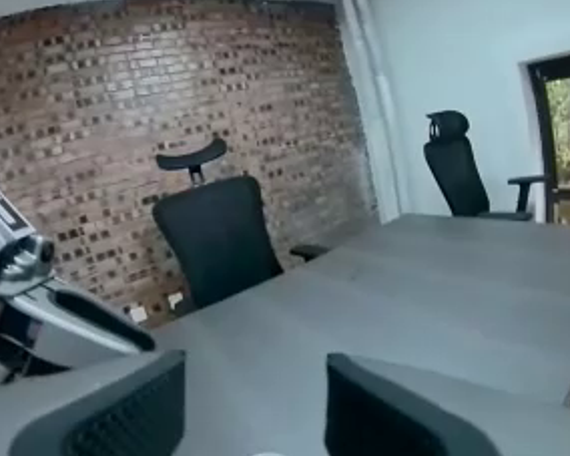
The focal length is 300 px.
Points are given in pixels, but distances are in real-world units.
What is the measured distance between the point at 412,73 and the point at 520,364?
207.7cm

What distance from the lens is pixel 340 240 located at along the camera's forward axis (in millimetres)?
2451

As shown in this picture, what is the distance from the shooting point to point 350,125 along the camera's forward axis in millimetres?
2422

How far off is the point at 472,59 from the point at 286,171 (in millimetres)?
1447

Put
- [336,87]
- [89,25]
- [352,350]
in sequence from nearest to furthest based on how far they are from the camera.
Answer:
[352,350]
[89,25]
[336,87]

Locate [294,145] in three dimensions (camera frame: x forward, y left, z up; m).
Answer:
(2.151, -0.070, 0.597)

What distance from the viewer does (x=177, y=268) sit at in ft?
5.909

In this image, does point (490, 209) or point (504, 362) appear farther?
point (490, 209)

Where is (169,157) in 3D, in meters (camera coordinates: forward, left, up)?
(1.260, 0.511, 0.310)

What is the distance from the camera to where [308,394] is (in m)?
0.476

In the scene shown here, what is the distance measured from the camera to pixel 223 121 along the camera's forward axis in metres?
1.857

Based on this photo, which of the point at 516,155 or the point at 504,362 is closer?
the point at 504,362

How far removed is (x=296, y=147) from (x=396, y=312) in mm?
1710

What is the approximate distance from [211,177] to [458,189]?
1412 mm

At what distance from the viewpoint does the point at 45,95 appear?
1283 mm

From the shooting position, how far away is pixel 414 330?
567mm

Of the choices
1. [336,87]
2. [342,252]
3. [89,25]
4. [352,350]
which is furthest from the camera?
[336,87]

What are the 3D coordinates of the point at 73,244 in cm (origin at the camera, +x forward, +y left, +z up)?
(146.6, 117.7, -10.7)

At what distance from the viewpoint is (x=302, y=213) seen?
2.237 metres

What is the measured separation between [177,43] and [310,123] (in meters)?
1.104

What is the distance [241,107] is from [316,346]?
172.1 centimetres

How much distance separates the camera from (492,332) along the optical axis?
49.1cm

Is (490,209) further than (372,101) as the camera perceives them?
No
